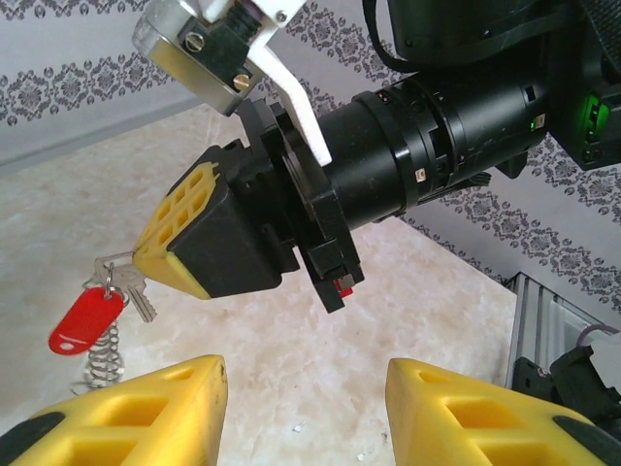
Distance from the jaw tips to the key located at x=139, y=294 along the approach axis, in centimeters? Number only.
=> 9.8
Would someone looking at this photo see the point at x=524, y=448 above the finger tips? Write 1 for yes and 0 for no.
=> 0
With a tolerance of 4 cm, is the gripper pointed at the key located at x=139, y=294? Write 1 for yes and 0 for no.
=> 0
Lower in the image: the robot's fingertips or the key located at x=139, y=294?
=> the robot's fingertips
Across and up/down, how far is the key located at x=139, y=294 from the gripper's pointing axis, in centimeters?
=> left by 8.9, down by 4.4
